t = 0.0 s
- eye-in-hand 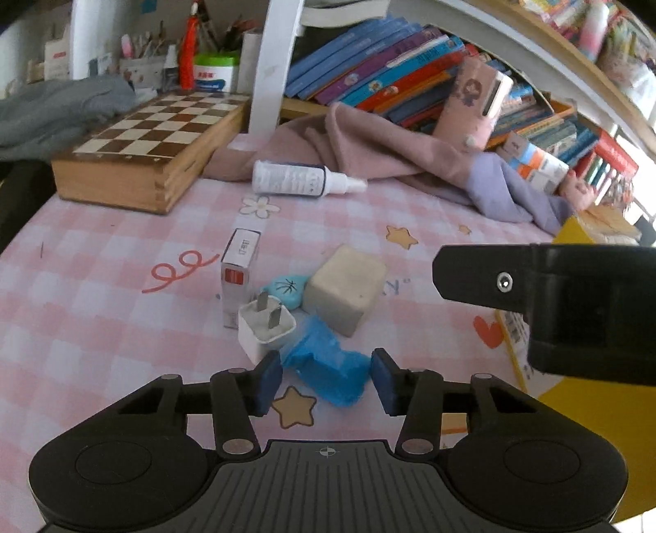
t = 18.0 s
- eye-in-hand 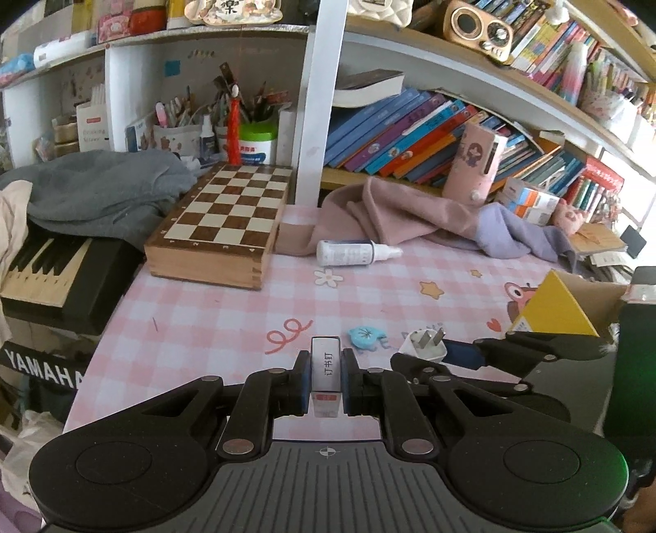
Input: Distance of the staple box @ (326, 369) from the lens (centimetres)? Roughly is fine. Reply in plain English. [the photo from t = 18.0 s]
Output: Along the camera's viewing axis, the staple box @ (326, 369) is 12 centimeters out.
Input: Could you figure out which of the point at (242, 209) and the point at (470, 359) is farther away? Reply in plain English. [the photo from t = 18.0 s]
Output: Measured from the camera, the farther of the point at (242, 209) and the point at (470, 359) is the point at (242, 209).
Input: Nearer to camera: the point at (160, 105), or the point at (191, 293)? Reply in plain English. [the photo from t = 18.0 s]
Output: Between the point at (191, 293) and the point at (160, 105), the nearer to the camera turns out to be the point at (191, 293).
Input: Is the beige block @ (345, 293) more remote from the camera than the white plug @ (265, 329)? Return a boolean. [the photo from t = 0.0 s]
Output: true
